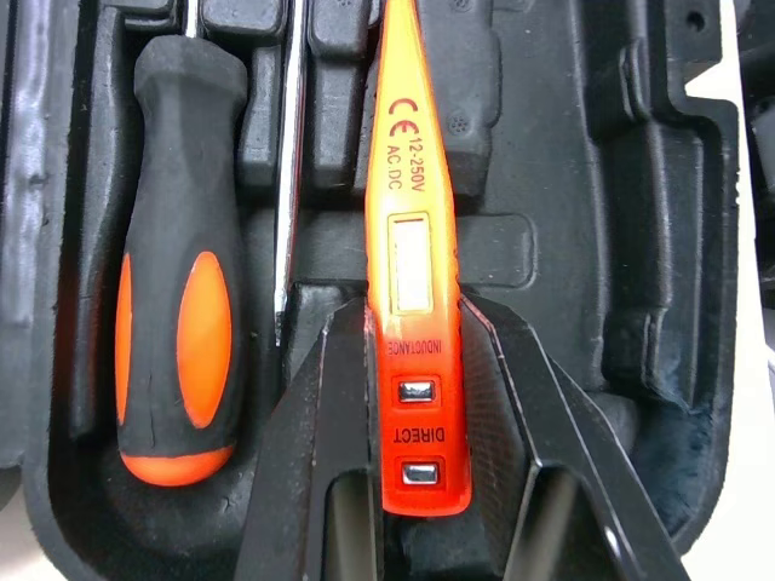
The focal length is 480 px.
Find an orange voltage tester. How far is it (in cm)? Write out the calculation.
Location: (409, 211)
Opposite edges: (368, 261), (455, 255)
Apparent size = sqrt((455 - 368)**2 + (261 - 255)**2) = 87 px
Real size ~ 1.7 cm
Depth = focal length * real size / apparent size = 480 * 1.7 / 87 = 9.4 cm
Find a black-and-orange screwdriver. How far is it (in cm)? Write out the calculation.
Location: (178, 321)
Opposite edges: (176, 484), (184, 37)
Apparent size = sqrt((184 - 176)**2 + (484 - 37)**2) = 447 px
Real size ~ 8.9 cm
Depth = focal length * real size / apparent size = 480 * 8.9 / 447 = 9.6 cm
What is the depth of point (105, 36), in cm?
9.6
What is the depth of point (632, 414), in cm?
11.6
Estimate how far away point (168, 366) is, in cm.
8.9
